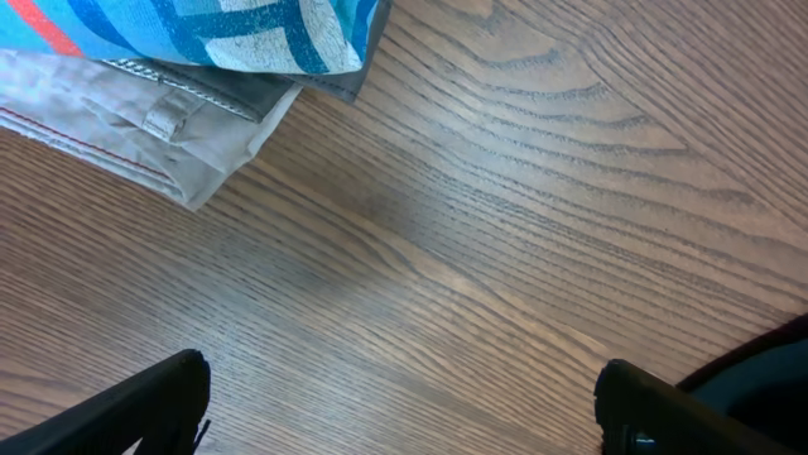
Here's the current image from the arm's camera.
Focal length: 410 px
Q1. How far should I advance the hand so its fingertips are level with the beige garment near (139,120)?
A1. Around 9.0 cm forward.

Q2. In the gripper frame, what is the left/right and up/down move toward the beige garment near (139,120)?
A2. Move 10.3 cm left and 4.0 cm up.

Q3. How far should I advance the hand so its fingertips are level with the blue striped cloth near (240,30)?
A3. Around 5.5 cm forward.

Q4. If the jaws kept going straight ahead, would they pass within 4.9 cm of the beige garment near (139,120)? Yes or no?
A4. No

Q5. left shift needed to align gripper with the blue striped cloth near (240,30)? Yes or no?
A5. Yes

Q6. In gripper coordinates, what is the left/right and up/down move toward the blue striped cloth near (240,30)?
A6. Move 4.5 cm left and 7.2 cm up.

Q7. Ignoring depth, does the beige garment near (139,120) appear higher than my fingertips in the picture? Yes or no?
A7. Yes.

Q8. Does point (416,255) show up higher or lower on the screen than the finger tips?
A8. Point (416,255) is higher in the image.

